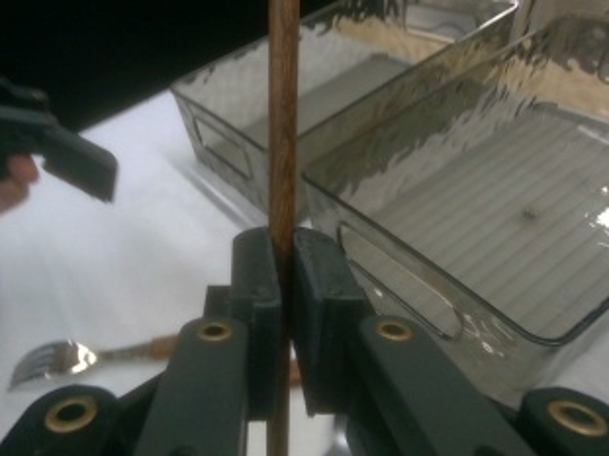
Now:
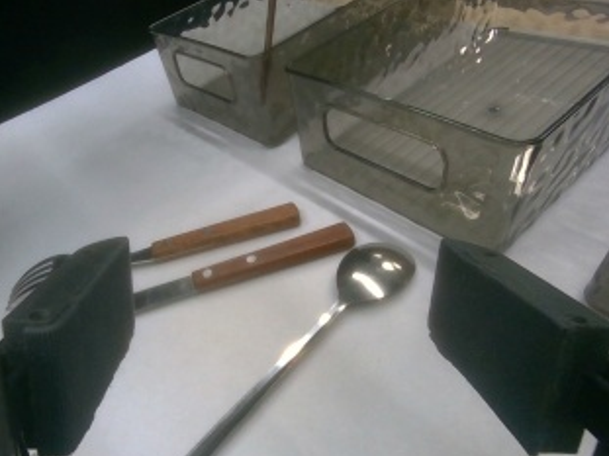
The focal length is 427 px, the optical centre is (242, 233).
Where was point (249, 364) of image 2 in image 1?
out of view
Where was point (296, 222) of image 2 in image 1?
hidden
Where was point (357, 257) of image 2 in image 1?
hidden
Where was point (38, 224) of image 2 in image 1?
[46, 289]
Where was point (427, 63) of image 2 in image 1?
[462, 145]
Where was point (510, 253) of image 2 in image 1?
hidden
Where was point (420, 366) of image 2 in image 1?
out of view
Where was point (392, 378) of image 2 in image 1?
out of view
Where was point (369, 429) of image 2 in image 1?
out of view
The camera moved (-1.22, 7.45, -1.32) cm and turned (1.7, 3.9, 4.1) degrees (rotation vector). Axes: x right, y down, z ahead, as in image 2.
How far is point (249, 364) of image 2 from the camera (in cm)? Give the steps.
In image 1: out of view, so can't triangulate
Depth by eye ≈ 21.5 cm
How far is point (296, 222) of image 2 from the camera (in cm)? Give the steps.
In image 1: hidden, so can't triangulate
Depth by eye ≈ 27.3 cm
